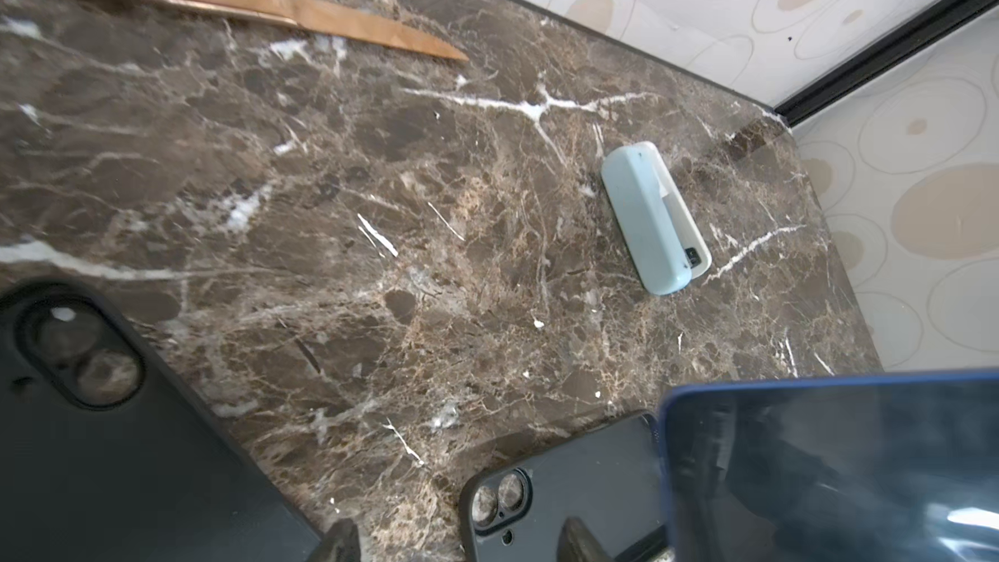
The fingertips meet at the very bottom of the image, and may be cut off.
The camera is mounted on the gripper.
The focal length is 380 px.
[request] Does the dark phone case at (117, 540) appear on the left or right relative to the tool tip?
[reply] left
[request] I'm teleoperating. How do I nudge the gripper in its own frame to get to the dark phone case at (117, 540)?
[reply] left by 4.2 inches, then down by 0.8 inches, then forward by 0.7 inches
